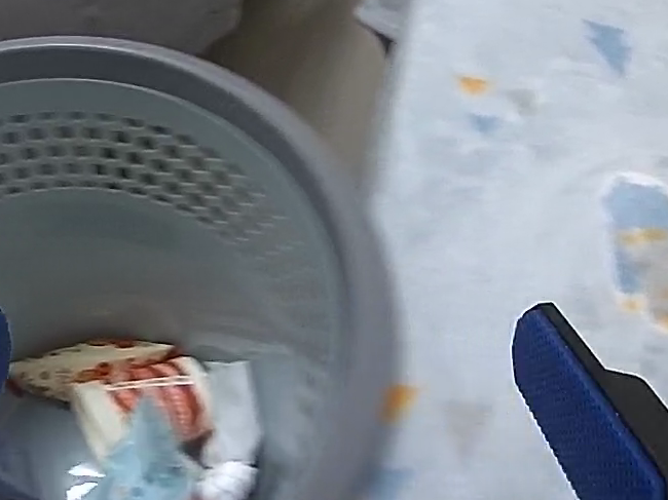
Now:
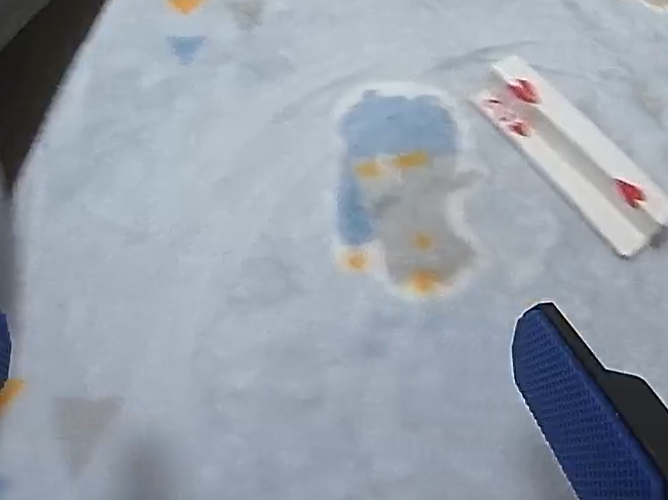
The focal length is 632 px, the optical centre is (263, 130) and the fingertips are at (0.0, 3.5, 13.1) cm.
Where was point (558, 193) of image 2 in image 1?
out of view
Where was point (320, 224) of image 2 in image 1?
[604, 276]
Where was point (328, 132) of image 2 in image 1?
[597, 207]
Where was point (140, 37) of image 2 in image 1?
[446, 110]
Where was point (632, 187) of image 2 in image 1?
out of view
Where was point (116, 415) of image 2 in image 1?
[491, 415]
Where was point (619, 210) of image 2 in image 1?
out of view
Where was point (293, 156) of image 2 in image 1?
[578, 223]
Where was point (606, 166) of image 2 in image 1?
out of view
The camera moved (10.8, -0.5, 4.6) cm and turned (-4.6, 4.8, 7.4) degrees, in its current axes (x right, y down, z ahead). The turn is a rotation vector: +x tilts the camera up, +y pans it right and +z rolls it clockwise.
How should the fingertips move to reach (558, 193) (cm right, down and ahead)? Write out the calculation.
In image 1: out of view, so can't triangulate
Depth by eye ≈ 20.3 cm
Right of the camera ≈ 10.3 cm
Down from the camera ≈ 2.2 cm
Offset = (right, down, depth) - fingertips = (10.3, 2.2, 20.3) - (0.0, 3.5, 13.1) = (10.3, -1.3, 7.2) cm
Between the fingers? no
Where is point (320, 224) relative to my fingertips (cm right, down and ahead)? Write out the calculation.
In image 1: (604, 276)
Lens distortion: too large to triangulate
Depth by eye ≈ 19.3 cm
Right of the camera = (x - centre x) * depth / focal length = (320 - 263) * 19.3 / 632 = 1.7 cm
Down from the camera = (y - centre y) * depth / focal length = (224 - 130) * 19.3 / 632 = 2.9 cm
Offset = (right, down, depth) - fingertips = (1.7, 2.9, 19.3) - (0.0, 3.5, 13.1) = (1.7, -0.6, 6.2) cm
Between the fingers? no
